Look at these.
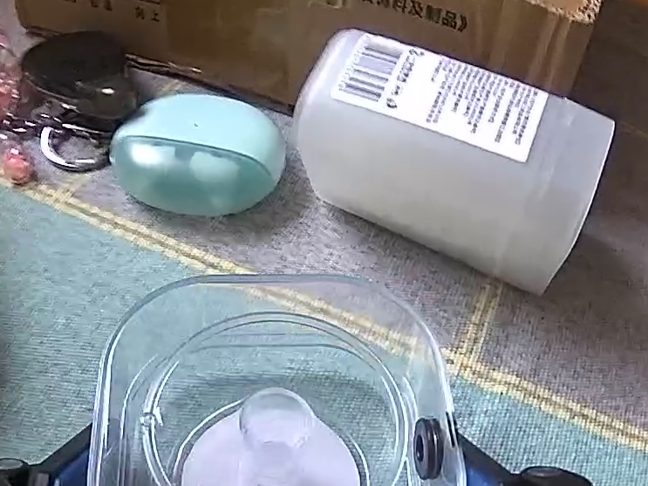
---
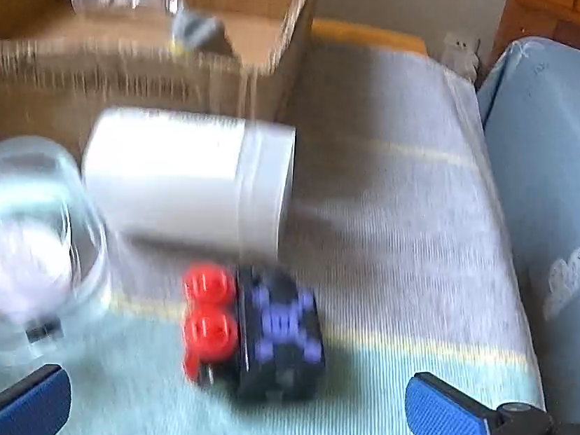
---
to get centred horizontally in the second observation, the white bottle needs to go right.
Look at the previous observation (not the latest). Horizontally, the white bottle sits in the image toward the right.
